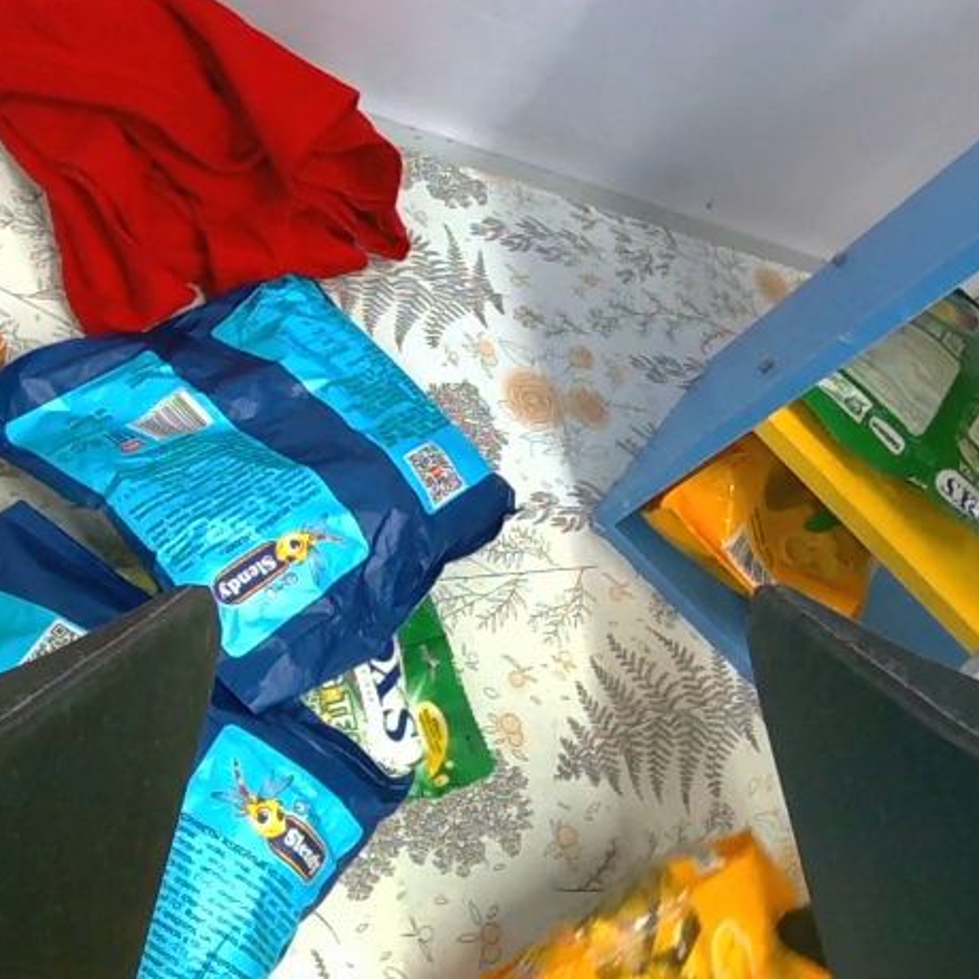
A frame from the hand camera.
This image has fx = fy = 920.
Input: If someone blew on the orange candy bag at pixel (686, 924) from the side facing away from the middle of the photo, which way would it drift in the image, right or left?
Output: left
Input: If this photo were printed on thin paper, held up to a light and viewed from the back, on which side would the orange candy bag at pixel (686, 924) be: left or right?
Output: left
